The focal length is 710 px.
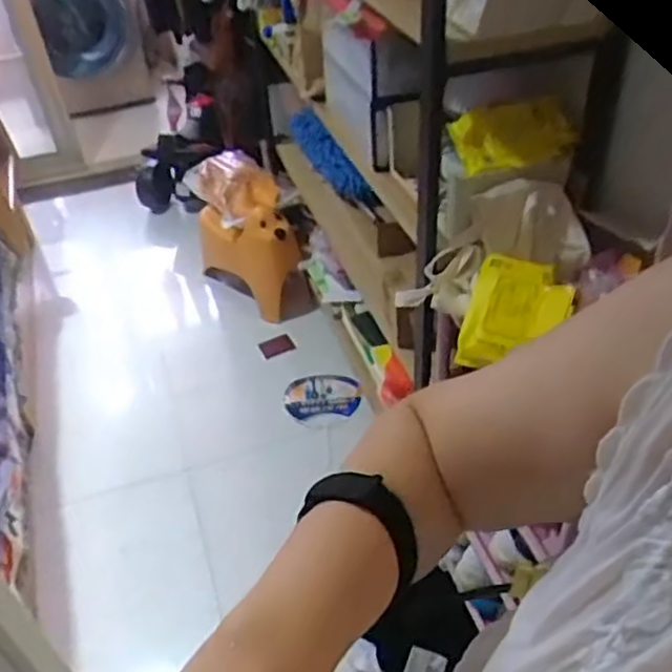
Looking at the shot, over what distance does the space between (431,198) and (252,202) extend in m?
1.433

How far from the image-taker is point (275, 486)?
195.1 centimetres

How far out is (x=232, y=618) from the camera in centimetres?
30.7

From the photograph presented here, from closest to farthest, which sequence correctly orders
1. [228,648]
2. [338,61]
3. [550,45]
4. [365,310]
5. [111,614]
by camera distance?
[228,648] → [550,45] → [338,61] → [111,614] → [365,310]

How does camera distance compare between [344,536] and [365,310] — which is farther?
[365,310]

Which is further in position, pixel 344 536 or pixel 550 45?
pixel 550 45

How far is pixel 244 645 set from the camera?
287mm

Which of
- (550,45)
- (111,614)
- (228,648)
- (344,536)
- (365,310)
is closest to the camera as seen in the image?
(228,648)

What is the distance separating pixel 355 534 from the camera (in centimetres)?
36.2

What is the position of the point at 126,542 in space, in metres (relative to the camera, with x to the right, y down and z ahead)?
(-0.548, 0.540, 1.863)

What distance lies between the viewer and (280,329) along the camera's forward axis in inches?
94.50

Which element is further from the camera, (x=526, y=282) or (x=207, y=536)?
(x=207, y=536)

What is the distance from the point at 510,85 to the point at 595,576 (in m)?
0.999

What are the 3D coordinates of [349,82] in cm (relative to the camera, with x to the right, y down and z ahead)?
(3.1, -60.6, 170.1)

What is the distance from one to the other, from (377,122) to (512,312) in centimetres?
57.8

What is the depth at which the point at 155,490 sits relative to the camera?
74.89 inches

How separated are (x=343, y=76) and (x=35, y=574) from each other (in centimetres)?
144.8

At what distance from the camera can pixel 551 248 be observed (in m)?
1.176

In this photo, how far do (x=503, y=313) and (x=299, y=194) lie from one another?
151.3cm

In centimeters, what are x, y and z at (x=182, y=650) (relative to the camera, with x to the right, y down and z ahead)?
(-38.9, 79.5, 180.0)

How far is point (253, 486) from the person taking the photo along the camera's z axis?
6.372ft

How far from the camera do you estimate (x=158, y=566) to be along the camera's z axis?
6.082 feet

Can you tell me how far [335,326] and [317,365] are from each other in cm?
21.0
